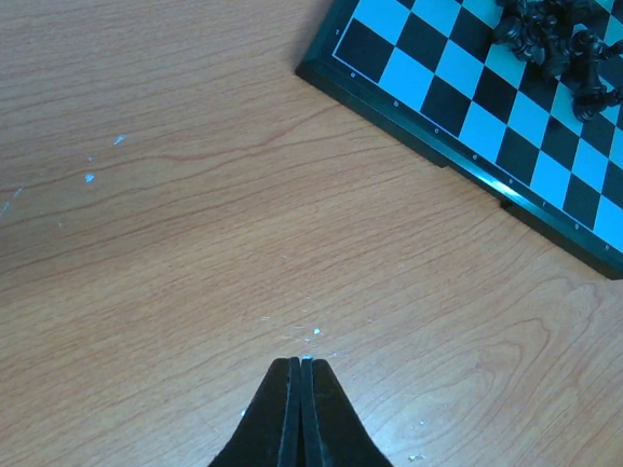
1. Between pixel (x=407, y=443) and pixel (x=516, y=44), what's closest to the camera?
pixel (x=407, y=443)
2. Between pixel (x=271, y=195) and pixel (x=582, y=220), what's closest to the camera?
pixel (x=271, y=195)
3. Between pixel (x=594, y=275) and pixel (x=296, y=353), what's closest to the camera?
pixel (x=296, y=353)
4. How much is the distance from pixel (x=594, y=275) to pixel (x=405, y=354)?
approximately 7.0 inches
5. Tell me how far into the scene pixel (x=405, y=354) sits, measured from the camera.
approximately 9.9 inches
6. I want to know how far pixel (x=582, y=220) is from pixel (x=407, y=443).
approximately 7.8 inches
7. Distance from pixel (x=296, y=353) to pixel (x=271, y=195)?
approximately 3.4 inches
